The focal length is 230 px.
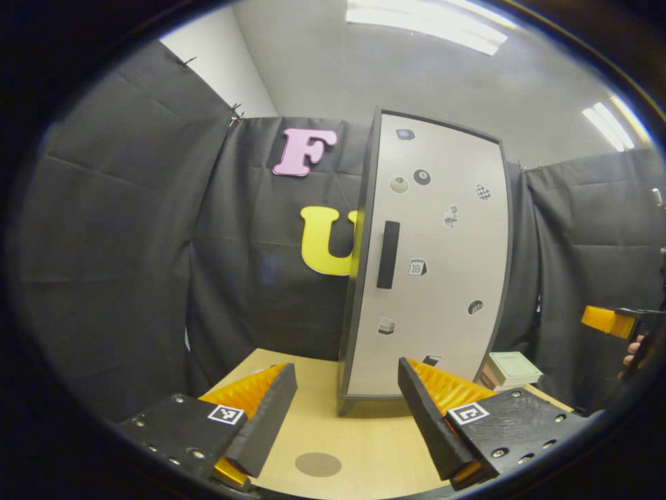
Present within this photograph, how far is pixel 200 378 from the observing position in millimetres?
851

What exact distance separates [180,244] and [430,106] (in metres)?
2.544

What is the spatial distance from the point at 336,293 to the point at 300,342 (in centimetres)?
31.6

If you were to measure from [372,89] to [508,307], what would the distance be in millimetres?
2501

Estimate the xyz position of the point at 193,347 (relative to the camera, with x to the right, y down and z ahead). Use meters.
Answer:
(-0.741, 0.566, 0.881)

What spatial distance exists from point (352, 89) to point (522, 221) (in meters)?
2.222

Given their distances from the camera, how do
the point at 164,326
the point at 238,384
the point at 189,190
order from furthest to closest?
1. the point at 189,190
2. the point at 164,326
3. the point at 238,384

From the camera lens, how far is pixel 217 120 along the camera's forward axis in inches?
35.08

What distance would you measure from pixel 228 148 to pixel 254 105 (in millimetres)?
1318

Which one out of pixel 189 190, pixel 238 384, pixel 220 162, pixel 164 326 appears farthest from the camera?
pixel 220 162

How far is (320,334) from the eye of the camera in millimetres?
924

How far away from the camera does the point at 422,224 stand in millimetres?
434

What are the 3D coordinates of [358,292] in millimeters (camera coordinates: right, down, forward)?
(52, 100, 446)

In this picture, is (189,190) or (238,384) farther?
(189,190)

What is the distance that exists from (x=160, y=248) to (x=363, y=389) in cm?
91.1

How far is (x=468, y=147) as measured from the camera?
0.433m

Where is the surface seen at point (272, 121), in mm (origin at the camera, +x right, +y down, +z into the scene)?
(-346, -806, 1010)

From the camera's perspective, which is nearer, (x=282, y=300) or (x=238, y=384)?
(x=238, y=384)

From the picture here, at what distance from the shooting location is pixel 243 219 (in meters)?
0.952

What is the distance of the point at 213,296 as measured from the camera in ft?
2.946

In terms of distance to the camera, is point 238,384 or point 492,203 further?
point 492,203

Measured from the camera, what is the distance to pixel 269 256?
945 mm

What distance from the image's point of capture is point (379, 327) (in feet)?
1.445
